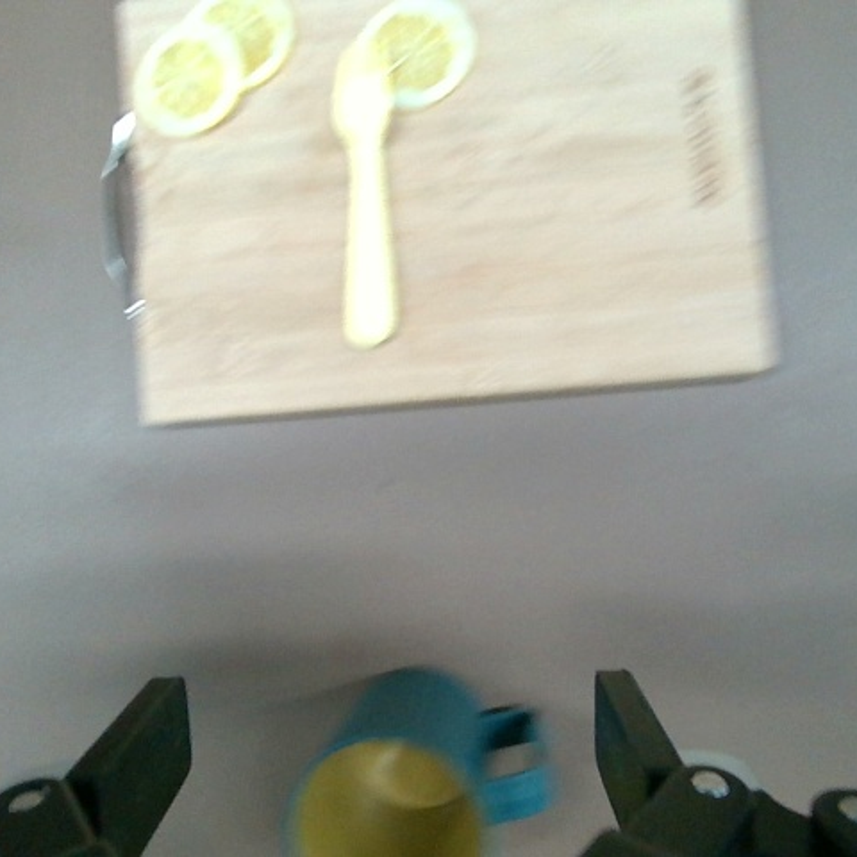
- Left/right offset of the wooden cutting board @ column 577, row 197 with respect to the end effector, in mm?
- 81 millimeters to the right.
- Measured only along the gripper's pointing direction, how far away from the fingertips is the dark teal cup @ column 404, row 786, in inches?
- Approx. 6.8 inches.
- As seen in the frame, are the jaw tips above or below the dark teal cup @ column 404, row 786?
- Above.
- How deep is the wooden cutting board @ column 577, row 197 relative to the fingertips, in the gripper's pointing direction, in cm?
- Approx. 20.2 centimeters.
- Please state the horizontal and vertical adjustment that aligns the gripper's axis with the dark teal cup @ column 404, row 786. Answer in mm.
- 7 millimeters to the left, 144 millimeters down.
